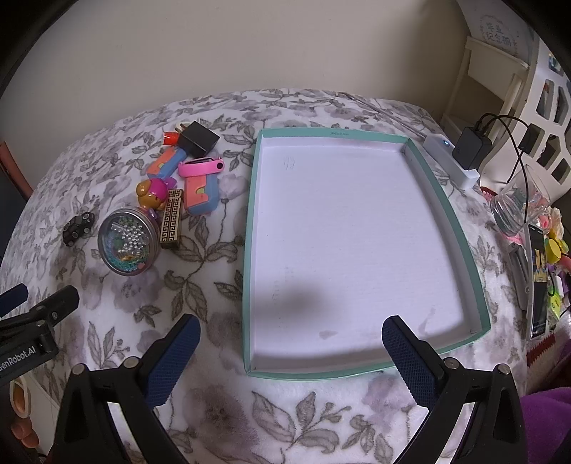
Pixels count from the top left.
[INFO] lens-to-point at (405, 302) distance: 18 centimeters
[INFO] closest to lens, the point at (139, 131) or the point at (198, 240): The point at (198, 240)
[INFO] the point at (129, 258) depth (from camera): 18 centimeters
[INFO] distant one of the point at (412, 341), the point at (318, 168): The point at (318, 168)
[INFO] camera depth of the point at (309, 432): 13 centimeters
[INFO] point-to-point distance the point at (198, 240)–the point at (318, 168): 17 centimeters
